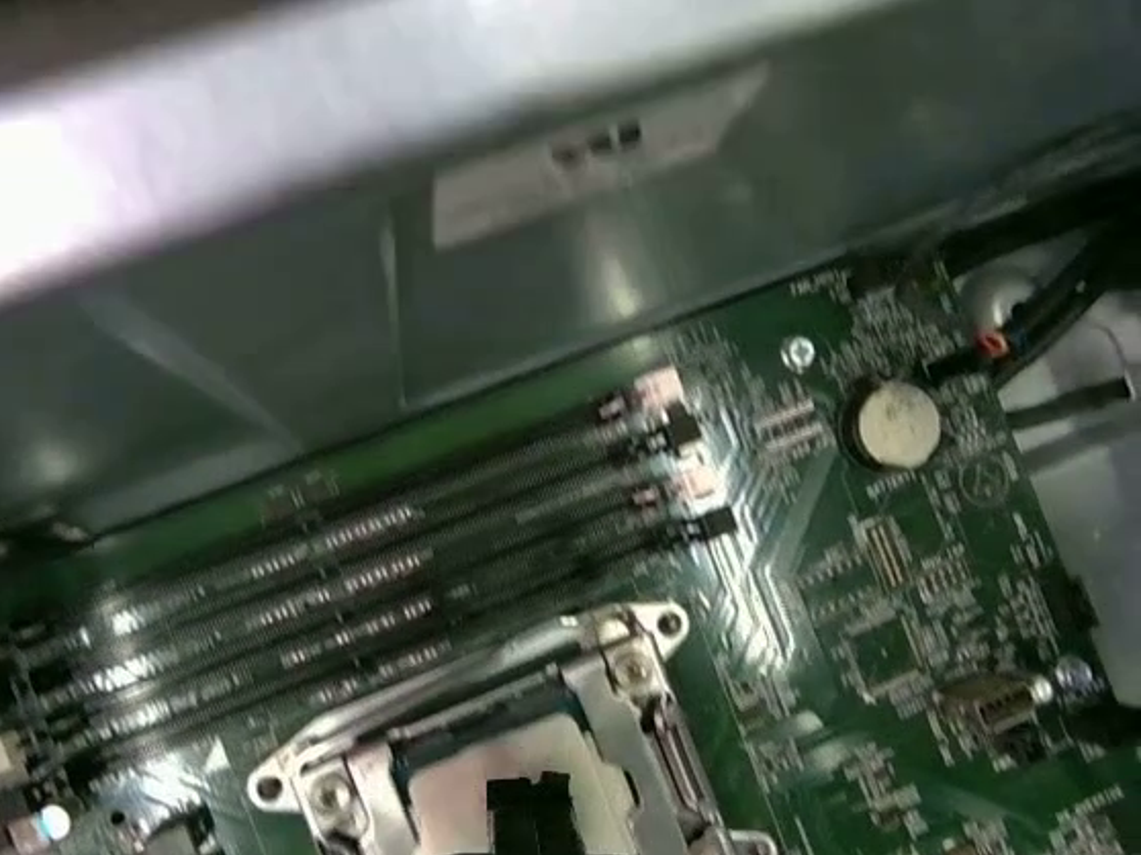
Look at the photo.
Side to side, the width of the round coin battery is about 2.2 cm.
